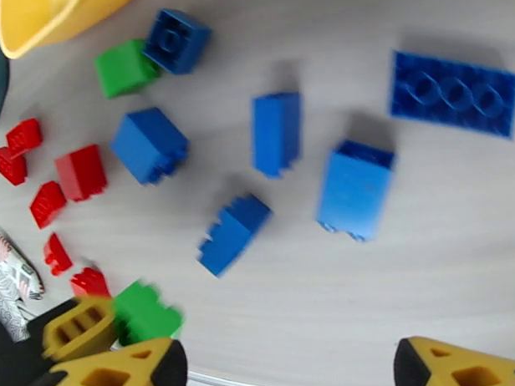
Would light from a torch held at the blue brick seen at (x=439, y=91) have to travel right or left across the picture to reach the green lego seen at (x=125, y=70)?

Left

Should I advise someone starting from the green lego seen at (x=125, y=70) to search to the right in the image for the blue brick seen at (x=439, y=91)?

Yes

